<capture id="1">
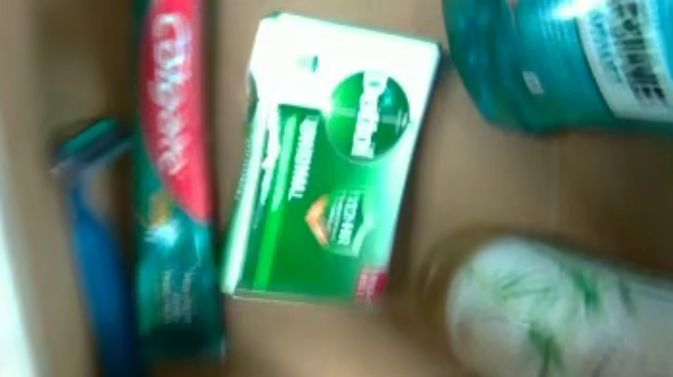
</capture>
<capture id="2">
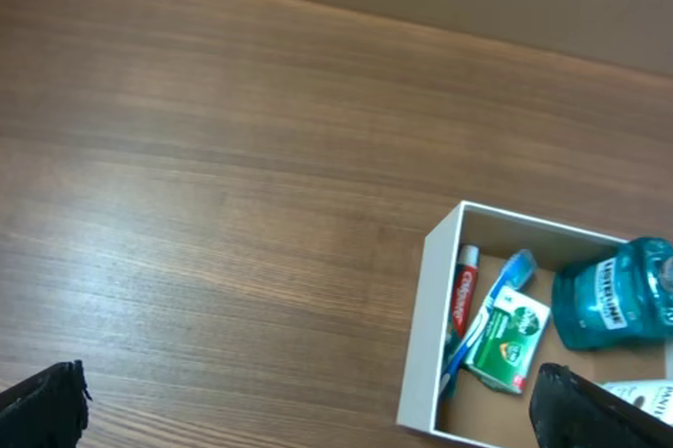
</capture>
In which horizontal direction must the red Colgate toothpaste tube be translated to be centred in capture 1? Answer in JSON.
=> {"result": "right"}
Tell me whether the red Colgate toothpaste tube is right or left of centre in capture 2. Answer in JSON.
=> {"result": "right"}
